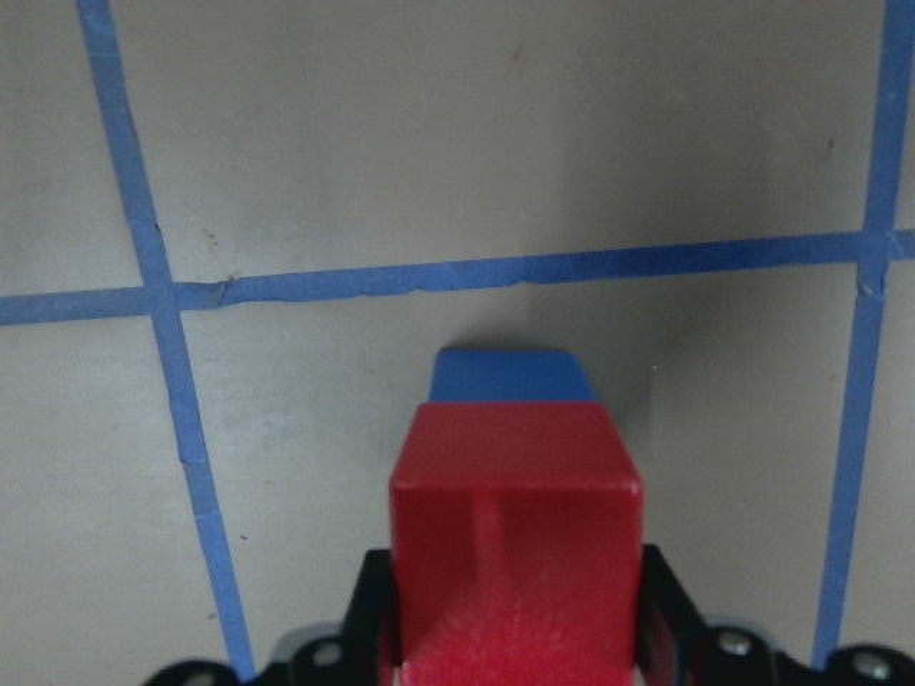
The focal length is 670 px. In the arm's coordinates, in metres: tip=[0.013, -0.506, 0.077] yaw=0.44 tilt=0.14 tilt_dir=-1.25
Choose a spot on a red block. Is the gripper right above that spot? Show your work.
Red block: at (515, 543)
Spot straight below the gripper: (509, 582)
Offset right in the picture ~ 0.000 m
Offset up in the picture ~ 0.020 m
Picture right, in the arm's axes = (cos(yaw), sin(yaw)) = (cos(0.44), sin(0.44)) = (0.905, 0.426)
Picture up, in the arm's axes = (-sin(yaw), cos(yaw)) = (-0.426, 0.905)
Move = offset right * picture right + offset up * picture up = 0.000 * (0.905, 0.426) + 0.020 * (-0.426, 0.905) = (-0.009, 0.018) m
Target = tip + move = (0.013, -0.506) + (-0.009, 0.018) = (0.004, -0.488) m
Length of the move = sqrt((-0.009)**2 + 0.018**2) = 0.02012 m
Lined up (within 0.02 m)? 0.02012 >= 0.02, so no
